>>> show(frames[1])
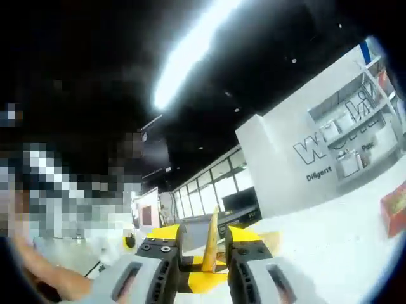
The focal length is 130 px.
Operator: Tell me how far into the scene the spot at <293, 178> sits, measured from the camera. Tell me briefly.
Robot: I'd estimate 2.01 m.
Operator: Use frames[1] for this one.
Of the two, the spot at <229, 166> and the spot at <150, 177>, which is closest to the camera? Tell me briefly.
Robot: The nearer one is the spot at <150, 177>.
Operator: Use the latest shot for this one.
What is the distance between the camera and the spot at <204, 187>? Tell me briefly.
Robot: Maybe 5.14 m.
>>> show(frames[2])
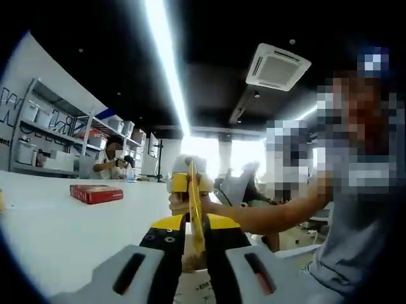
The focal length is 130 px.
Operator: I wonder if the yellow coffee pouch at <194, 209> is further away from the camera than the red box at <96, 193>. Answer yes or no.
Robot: no
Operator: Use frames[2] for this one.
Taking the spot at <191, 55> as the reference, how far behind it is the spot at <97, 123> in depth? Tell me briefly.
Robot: Around 0.52 m, I think.
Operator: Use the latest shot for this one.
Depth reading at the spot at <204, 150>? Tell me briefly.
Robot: That's 5.26 m.
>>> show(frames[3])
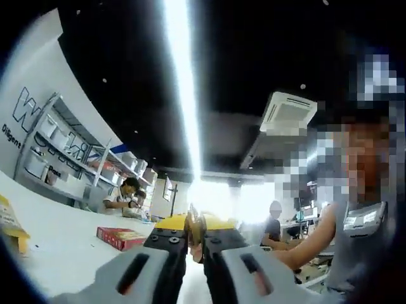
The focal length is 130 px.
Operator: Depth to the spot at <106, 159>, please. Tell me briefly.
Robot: That's 2.72 m.
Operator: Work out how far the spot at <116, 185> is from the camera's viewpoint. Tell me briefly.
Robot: Depth: 2.53 m.
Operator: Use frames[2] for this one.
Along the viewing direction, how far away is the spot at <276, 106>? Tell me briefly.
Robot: Its depth is about 2.89 m.
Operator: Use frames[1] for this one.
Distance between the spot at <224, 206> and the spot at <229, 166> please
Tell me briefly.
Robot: About 1.24 m, straight-line.
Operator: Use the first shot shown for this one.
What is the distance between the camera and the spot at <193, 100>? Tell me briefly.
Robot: 2.18 m from the camera.
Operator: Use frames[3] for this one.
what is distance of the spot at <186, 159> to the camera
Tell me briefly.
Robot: Depth: 4.22 m.
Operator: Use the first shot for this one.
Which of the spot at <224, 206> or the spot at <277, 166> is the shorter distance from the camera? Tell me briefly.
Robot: Pretty sure it's the spot at <277, 166>.
